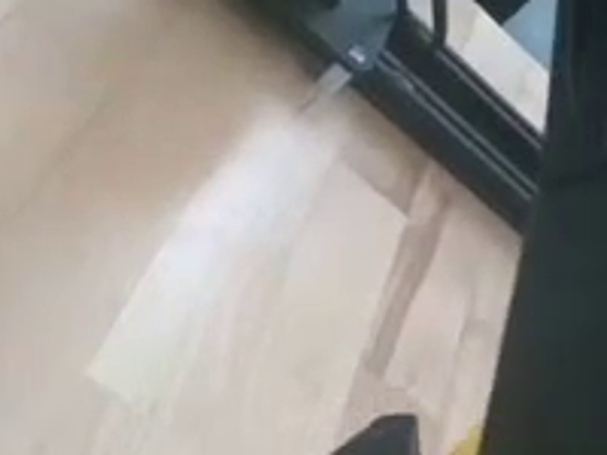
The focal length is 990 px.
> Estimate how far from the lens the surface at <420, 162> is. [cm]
48.7 cm
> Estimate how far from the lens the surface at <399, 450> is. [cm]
9.5 cm
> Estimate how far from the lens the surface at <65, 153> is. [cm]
36.1 cm
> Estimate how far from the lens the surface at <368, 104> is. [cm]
48.4 cm
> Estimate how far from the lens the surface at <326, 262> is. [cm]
41.0 cm
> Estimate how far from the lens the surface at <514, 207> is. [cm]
50.3 cm
